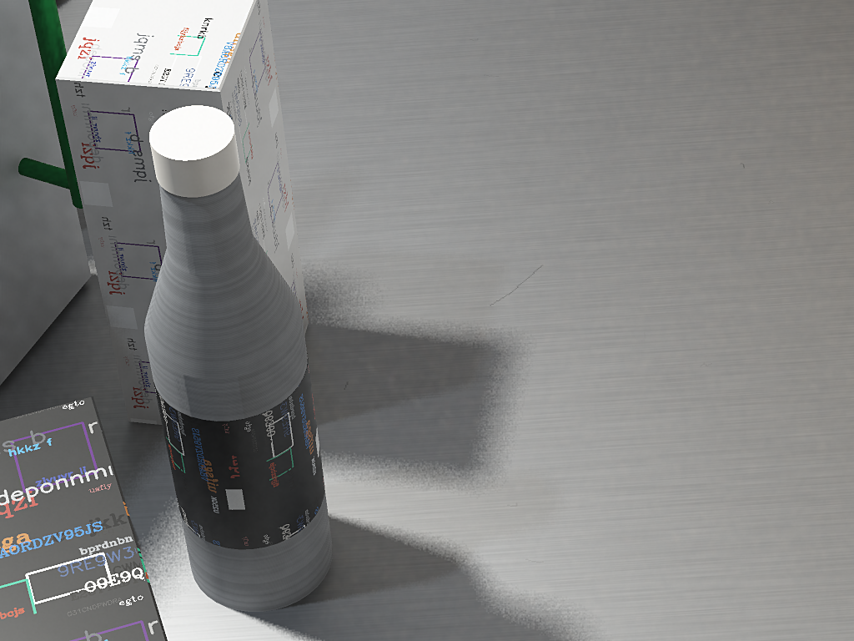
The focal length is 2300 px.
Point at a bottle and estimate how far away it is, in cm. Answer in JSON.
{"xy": [232, 381], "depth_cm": 85.3}
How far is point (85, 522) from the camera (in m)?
0.773
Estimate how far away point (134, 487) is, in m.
1.000
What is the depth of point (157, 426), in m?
1.026
